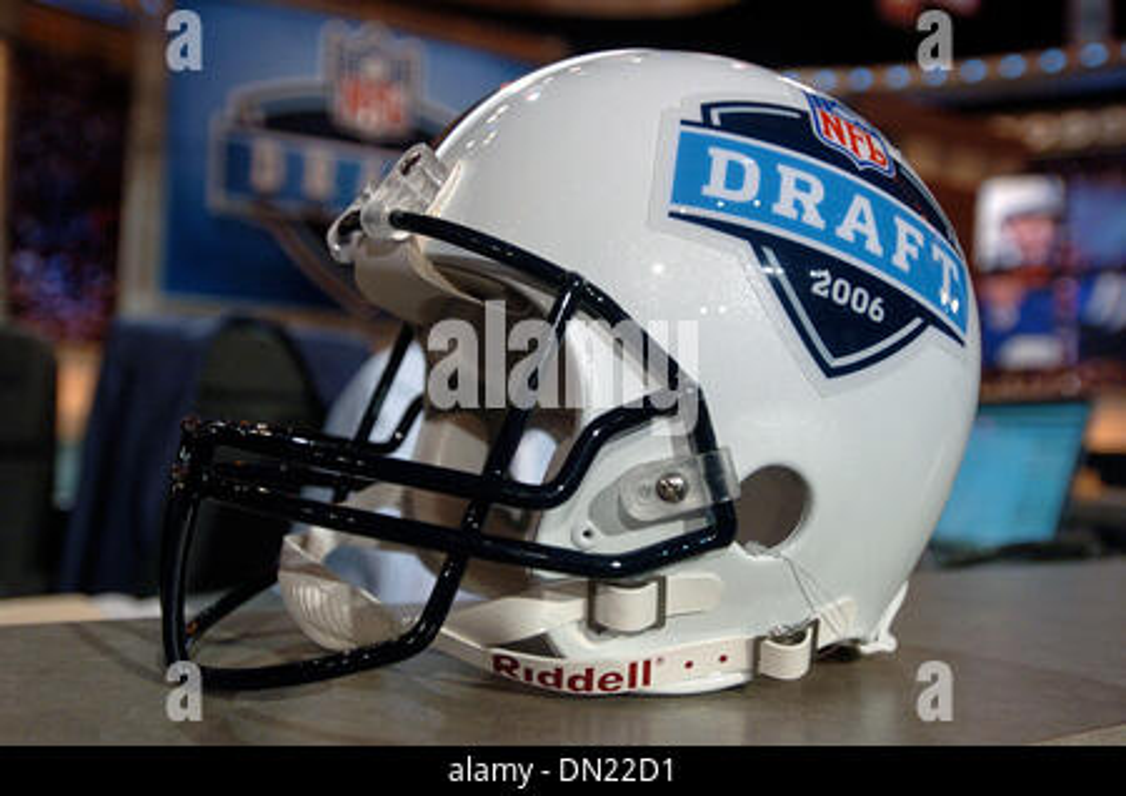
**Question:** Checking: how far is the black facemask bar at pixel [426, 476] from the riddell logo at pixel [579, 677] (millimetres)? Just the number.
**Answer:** 99

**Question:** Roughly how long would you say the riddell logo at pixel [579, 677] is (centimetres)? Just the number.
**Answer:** 6.0

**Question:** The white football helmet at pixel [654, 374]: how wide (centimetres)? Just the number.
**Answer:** 25.7

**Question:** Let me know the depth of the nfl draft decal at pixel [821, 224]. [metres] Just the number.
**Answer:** 0.679

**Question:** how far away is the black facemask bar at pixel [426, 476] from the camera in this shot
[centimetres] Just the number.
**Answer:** 62.6

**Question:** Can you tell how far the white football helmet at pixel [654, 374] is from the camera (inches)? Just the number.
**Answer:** 25.9

